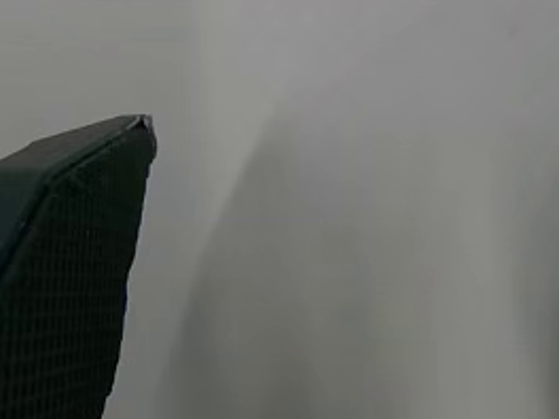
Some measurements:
So which is further, the spot at pixel (229,132) or the spot at pixel (119,168)?
=> the spot at pixel (229,132)
How far from the camera would you say the spot at pixel (284,411) is?
=> 109 mm or so.
What's the 3D distance the spot at pixel (284,411) to the spot at pixel (229,132)?
=> approx 45 mm
How far away does the spot at pixel (437,111) sit from the point where this was shot?
=> I'd estimate 131 mm.
Give me the range from the camera to the spot at pixel (1,322).
=> It's about 67 mm away.
